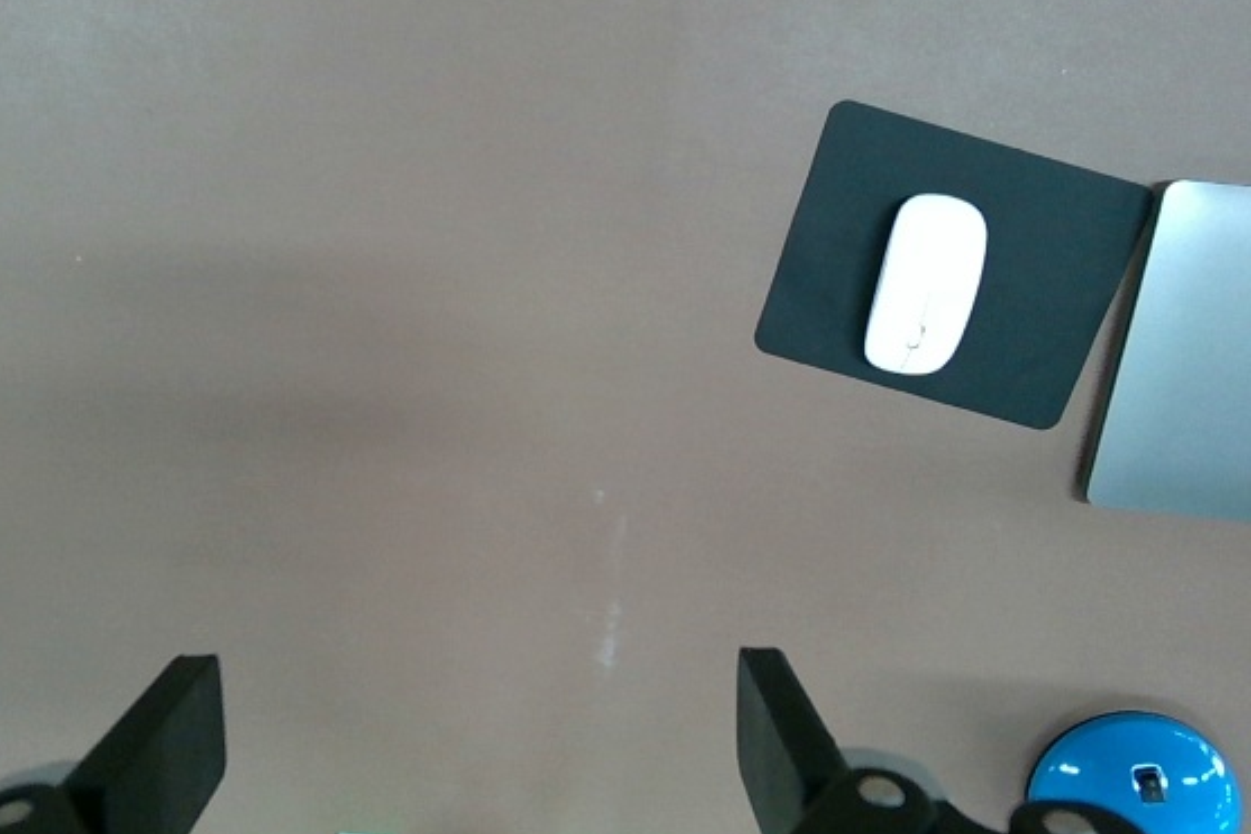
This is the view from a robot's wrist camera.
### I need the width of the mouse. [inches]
around 2.3 in

